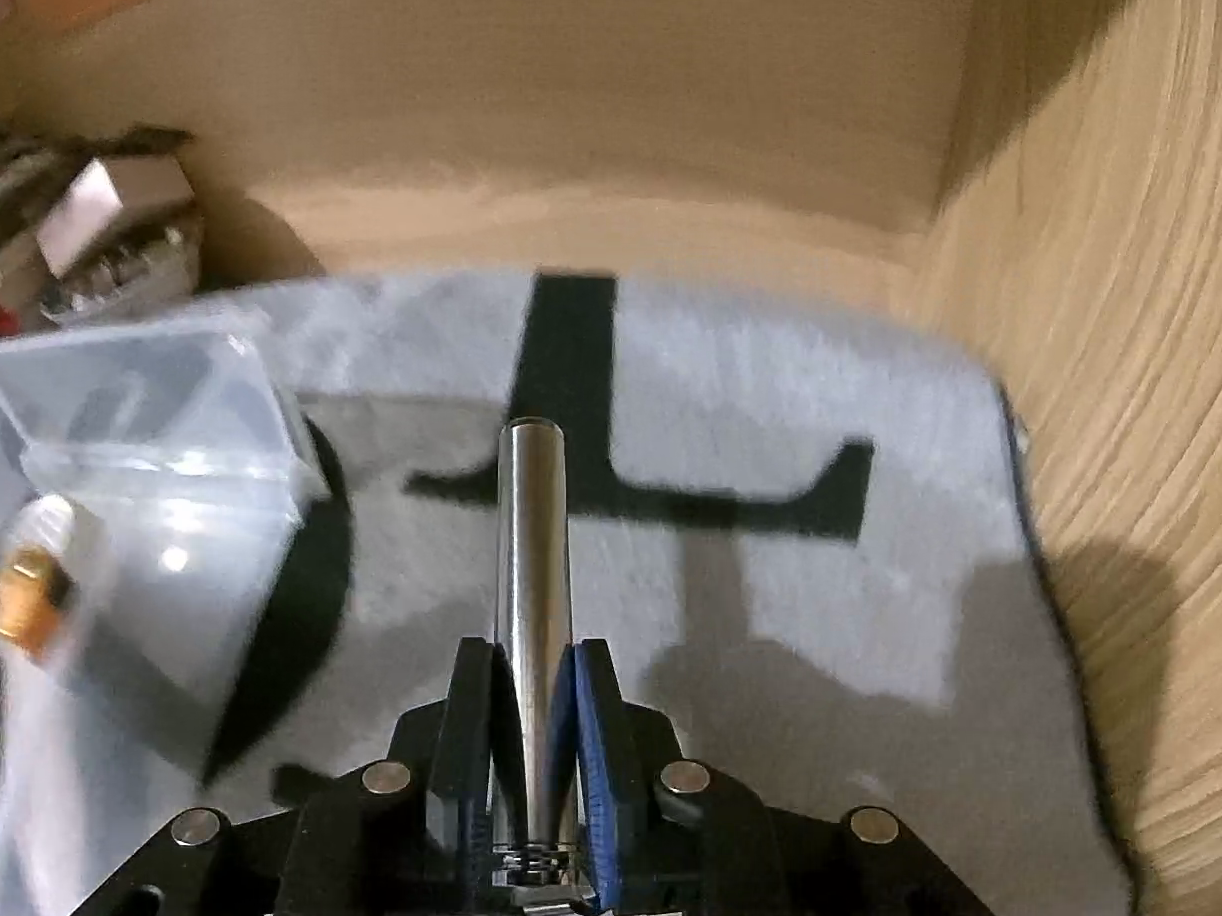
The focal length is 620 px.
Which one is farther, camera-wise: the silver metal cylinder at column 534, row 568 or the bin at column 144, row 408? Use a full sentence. Comparing how far the silver metal cylinder at column 534, row 568 and the bin at column 144, row 408 are from the camera, the farther is the bin.
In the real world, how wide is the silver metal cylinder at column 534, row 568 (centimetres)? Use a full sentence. A gripper closing on the silver metal cylinder at column 534, row 568 needs an opening of about 1.3 centimetres.
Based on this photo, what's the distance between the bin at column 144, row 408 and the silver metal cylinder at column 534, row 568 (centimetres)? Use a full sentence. The straight-line distance between the bin at column 144, row 408 and the silver metal cylinder at column 534, row 568 is 16.3 centimetres.
